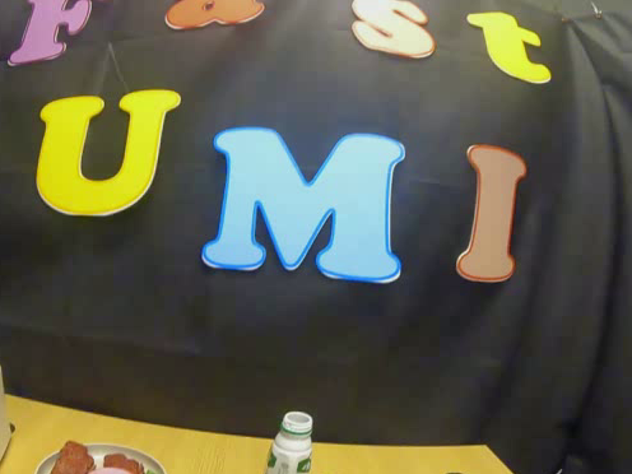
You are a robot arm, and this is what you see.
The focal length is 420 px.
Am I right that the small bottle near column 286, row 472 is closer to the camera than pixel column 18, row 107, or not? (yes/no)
Yes
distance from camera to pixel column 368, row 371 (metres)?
Roughly 0.721 m.
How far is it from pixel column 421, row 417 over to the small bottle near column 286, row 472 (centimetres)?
Just about 39.3 cm.
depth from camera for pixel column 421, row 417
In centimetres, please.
72.6 cm or so.
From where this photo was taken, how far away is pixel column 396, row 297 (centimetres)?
72.3 cm.
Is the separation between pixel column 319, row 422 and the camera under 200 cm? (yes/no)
Yes
